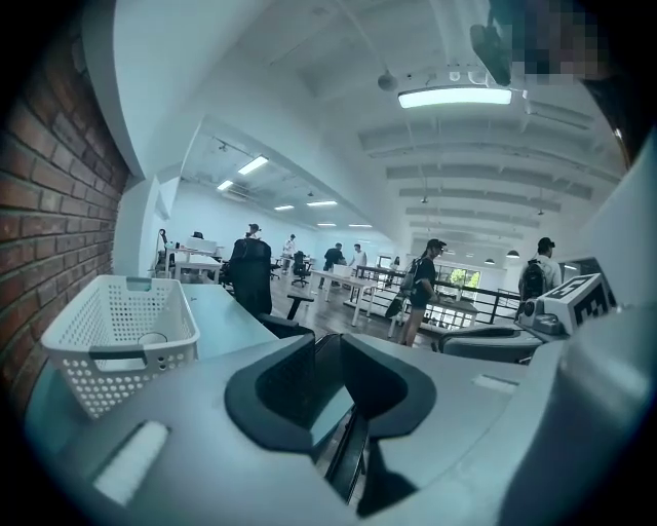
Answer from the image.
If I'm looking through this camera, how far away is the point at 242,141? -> About 126.1 centimetres
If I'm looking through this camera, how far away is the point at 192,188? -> About 349.0 centimetres
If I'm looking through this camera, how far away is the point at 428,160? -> About 286.0 centimetres
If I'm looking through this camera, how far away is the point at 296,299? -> About 135.8 centimetres
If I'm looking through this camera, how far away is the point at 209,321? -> About 56.3 centimetres
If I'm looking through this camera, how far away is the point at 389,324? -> About 282.2 centimetres
